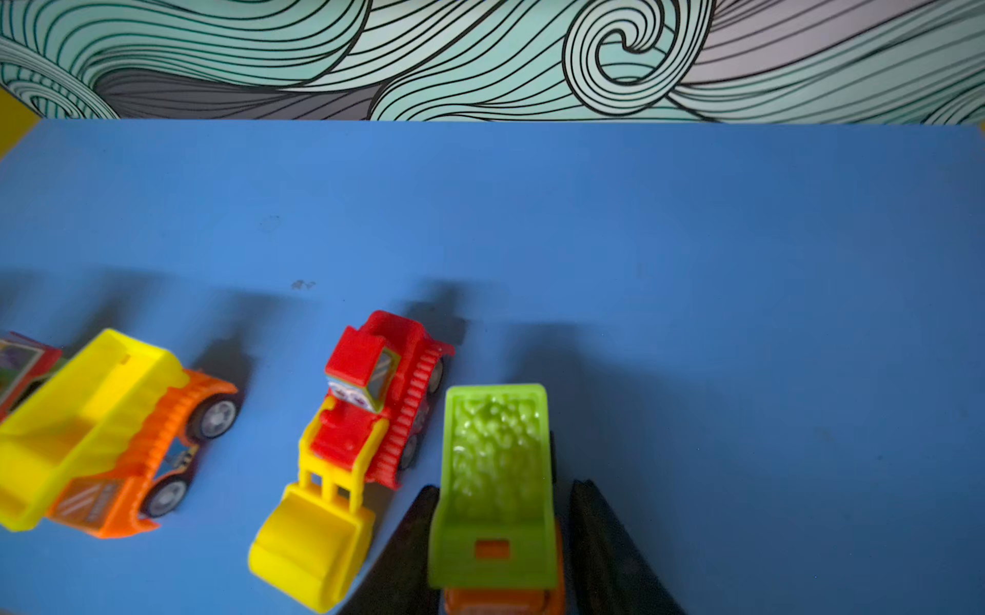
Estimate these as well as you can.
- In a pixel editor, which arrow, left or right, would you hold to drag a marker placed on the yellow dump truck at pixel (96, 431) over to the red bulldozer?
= right
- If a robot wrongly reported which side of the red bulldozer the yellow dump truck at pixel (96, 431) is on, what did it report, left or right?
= right
